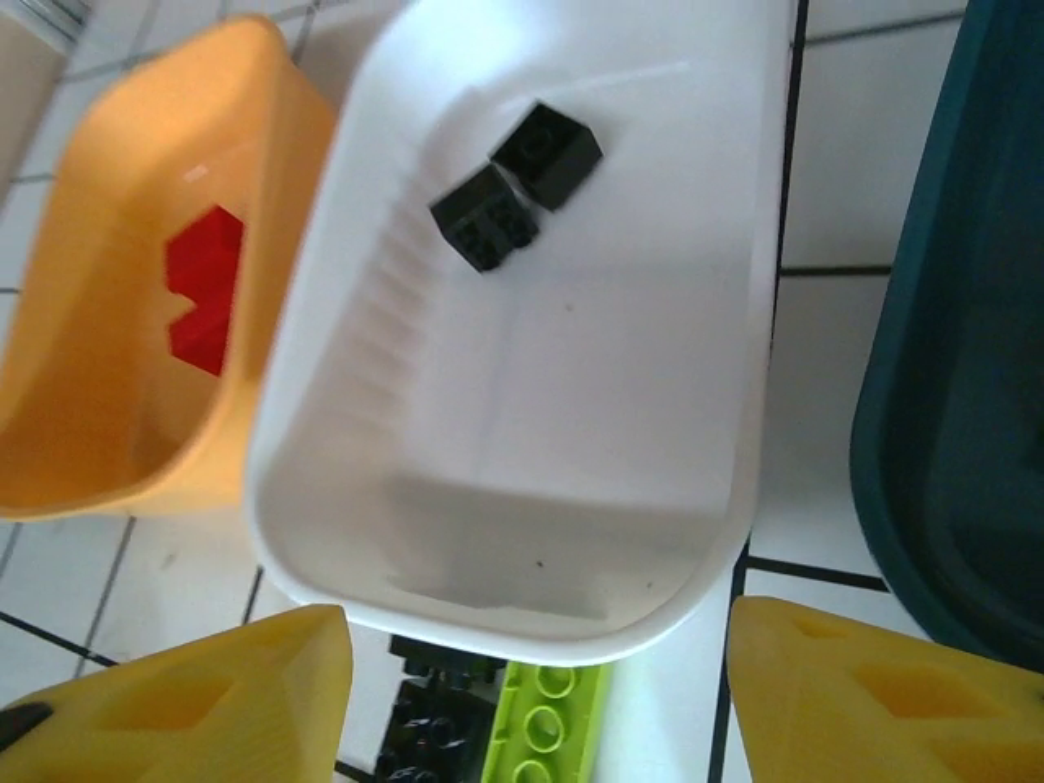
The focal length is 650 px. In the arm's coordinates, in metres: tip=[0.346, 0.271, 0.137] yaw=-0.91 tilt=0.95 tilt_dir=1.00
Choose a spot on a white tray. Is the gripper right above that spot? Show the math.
White tray: pixel (506, 460)
Spot straight below the gripper: (648, 649)
Offset right in the picture ≈ -0.066 m
Offset up in the picture ≈ 0.070 m
Picture right, in the arm's axes = (cos(yaw), sin(yaw)) = (cos(-0.91), sin(-0.91)) = (0.614, -0.790)
Picture up, in the arm's axes = (-sin(yaw), cos(yaw)) = (0.790, 0.614)
Move = offset right · picture right + offset up · picture up = -0.066 · (0.614, -0.790) + 0.070 · (0.790, 0.614) = (0.015, 0.095) m
Target = tip + move = (0.346, 0.271) + (0.015, 0.095) = (0.361, 0.366) m
Distance to move = √(0.015² + 0.095²) = 0.096 m
Lined up (within 0.02 m)? 0.096 ≥ 0.02, so no
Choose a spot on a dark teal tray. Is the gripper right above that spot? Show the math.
Dark teal tray: pixel (948, 433)
Spot straight below the gripper: (648, 649)
Offset right in the picture ≈ 0.076 m
Offset up in the picture ≈ 0.057 m
Picture right, in the arm's axes = (cos(yaw), sin(yaw)) = (cos(-0.91), sin(-0.91)) = (0.614, -0.790)
Picture up, in the arm's axes = (-sin(yaw), cos(yaw)) = (0.790, 0.614)
Move = offset right · picture right + offset up · picture up = 0.076 · (0.614, -0.790) + 0.057 · (0.790, 0.614) = (0.092, -0.025) m
Target = tip + move = (0.346, 0.271) + (0.092, -0.025) = (0.438, 0.246) m
Distance to move = √(0.092² + (-0.025)²) = 0.095 m
Lined up (within 0.02 m)? 0.095 ≥ 0.02, so no
